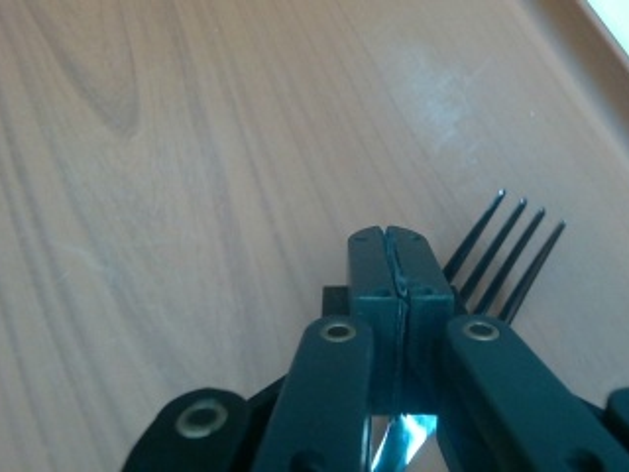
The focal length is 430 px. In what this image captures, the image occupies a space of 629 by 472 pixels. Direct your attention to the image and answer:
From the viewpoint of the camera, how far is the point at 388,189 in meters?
0.133

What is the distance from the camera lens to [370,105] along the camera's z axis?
0.141 metres

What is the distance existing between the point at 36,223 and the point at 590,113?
18.0 centimetres

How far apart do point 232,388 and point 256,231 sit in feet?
0.150

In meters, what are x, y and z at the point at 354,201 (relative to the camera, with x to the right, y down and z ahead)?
(0.013, -0.011, 0.132)

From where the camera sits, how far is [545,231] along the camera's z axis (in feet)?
0.409

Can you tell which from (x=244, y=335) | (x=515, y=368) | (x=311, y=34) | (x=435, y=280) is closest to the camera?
(x=515, y=368)

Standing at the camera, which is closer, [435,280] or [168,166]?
[435,280]

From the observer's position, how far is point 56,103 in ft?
0.491

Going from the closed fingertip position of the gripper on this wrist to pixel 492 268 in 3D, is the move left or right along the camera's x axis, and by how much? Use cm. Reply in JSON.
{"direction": "right", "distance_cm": 3.5}

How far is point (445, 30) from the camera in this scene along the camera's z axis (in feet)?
0.480

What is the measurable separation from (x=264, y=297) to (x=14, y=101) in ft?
0.359

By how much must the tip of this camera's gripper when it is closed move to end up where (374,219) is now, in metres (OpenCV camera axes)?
(0.001, -0.012, 0.019)

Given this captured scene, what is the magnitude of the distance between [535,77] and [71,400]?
173 millimetres

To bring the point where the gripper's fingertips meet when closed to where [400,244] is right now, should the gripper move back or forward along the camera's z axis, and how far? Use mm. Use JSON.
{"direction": "back", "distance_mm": 19}

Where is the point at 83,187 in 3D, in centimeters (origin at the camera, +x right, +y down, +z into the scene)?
(-7.2, -1.5, 14.0)

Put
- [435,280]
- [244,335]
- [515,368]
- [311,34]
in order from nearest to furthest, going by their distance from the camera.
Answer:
[515,368]
[435,280]
[244,335]
[311,34]

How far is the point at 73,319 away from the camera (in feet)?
0.422

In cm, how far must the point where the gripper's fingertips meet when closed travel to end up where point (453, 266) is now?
2.7

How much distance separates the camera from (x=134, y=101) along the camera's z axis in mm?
148

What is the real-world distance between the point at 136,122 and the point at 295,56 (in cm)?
5.8

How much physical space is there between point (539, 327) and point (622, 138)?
6.7 centimetres

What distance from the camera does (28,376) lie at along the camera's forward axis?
12.5 cm

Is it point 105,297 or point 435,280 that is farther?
point 105,297

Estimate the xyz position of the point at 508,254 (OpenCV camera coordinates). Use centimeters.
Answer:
(5.8, 0.6, 12.4)

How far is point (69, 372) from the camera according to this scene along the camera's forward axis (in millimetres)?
125

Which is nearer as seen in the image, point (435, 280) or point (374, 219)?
point (435, 280)
